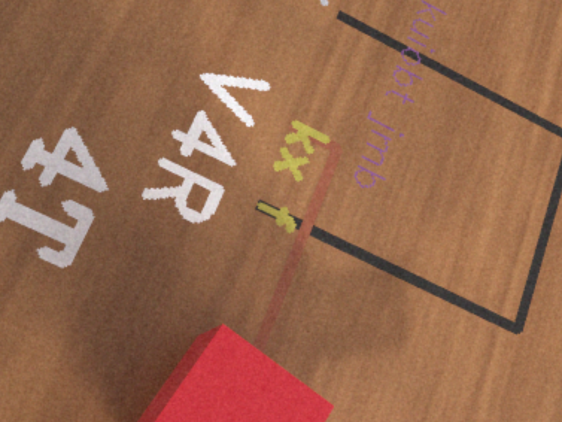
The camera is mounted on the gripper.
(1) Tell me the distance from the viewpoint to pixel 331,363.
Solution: 19.8 cm
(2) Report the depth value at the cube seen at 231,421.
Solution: 15.5 cm
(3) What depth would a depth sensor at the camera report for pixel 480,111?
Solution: 23.3 cm
